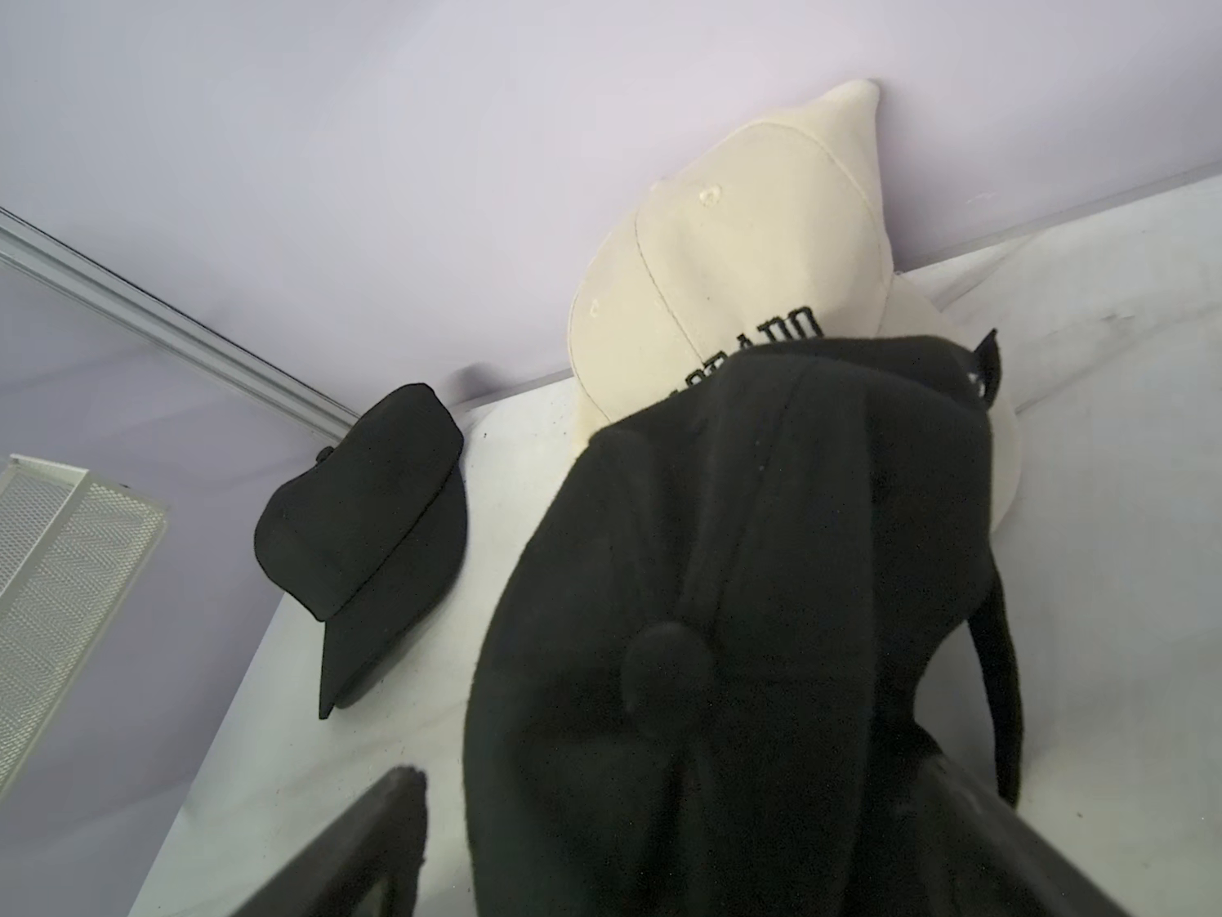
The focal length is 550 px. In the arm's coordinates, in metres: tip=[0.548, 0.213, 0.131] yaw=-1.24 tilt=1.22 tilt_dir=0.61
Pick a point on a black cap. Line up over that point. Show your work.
Black cap: at (361, 529)
Spot straight below the gripper: (889, 857)
Error right in the image ≈ -0.327 m
Error up in the image ≈ 0.205 m
Image right, in the arm's axes = (cos(yaw), sin(yaw)) = (cos(-1.24), sin(-1.24)) = (0.325, -0.946)
Image up, in the arm's axes = (-sin(yaw), cos(yaw)) = (0.946, 0.325)
Move = error right × image right + error up × image up = -0.327 × (0.325, -0.946) + 0.205 × (0.946, 0.325) = (0.088, 0.376) m
New position = tip + move = (0.548, 0.213) + (0.088, 0.376) = (0.636, 0.589) m
Distance to move = √(0.088² + 0.376²) = 0.386 m
Lined up before moving (within 0.02 m)? 0.386 ≥ 0.02, so no
